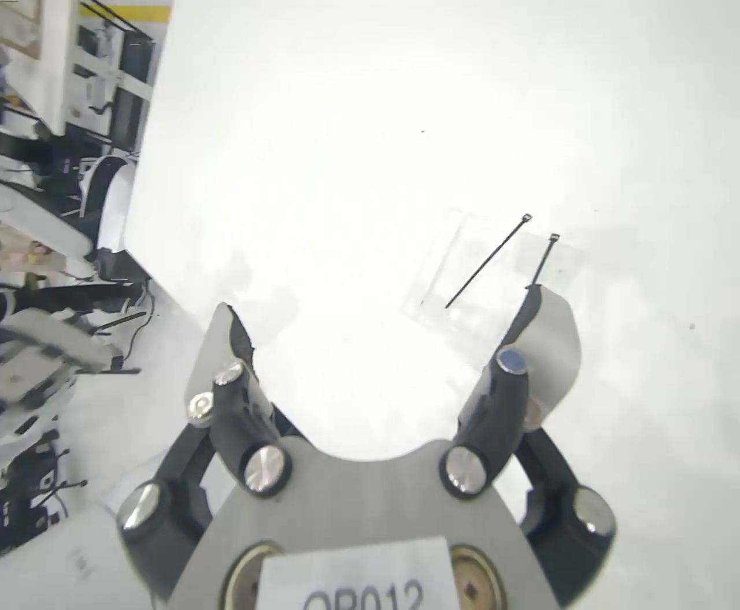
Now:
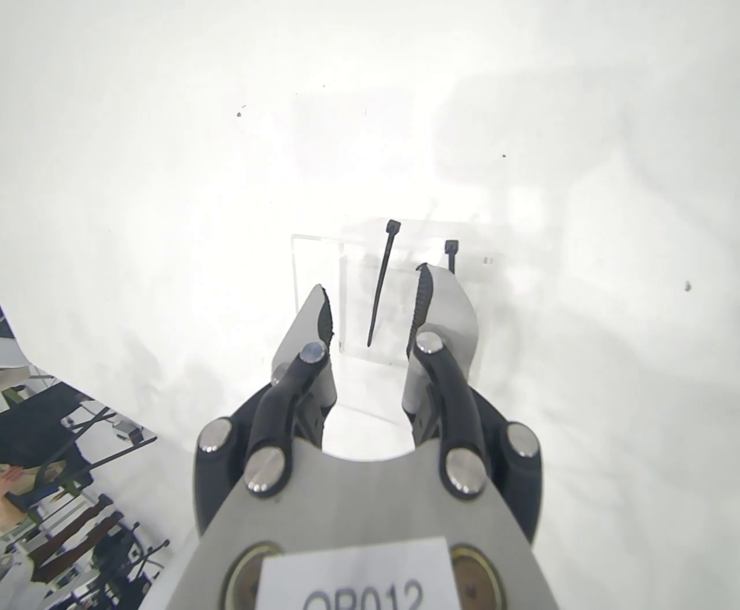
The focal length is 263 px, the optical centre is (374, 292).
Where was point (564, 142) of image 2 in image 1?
[635, 214]
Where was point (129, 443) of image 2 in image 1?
[108, 367]
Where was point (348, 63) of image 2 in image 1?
[515, 128]
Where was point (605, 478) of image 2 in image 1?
[594, 458]
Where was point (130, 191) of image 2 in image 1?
[311, 151]
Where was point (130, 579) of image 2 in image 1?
[32, 505]
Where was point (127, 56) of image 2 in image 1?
[363, 75]
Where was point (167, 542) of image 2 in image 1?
[85, 482]
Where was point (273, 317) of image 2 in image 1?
[377, 267]
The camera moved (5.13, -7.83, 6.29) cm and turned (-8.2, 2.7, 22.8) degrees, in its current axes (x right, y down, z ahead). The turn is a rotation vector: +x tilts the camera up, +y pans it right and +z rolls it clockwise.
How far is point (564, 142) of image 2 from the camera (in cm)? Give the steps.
Same point in image 1: (635, 214)
Lens distortion: small
Corrected for the turn = (635, 214) rotated by (8.2, -2.7, -22.8) degrees = (573, 77)
Shift in y = 77 - 142 = -65 px
Pixels from centre = 77 - 292 = -215 px
Depth = (focal length * move down - pixels from centre * move ahead) / shift = (263 * (-7.83) - (-215) * 6.29) / (-65) = (-2059.29 - (-1352.35)) / (-65) = -706.94 / (-65) = 10.9 cm
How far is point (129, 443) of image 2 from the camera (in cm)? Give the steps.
Same point in image 1: (108, 367)
Lens distortion: too large to triangulate
Depth ~ 228.5 cm
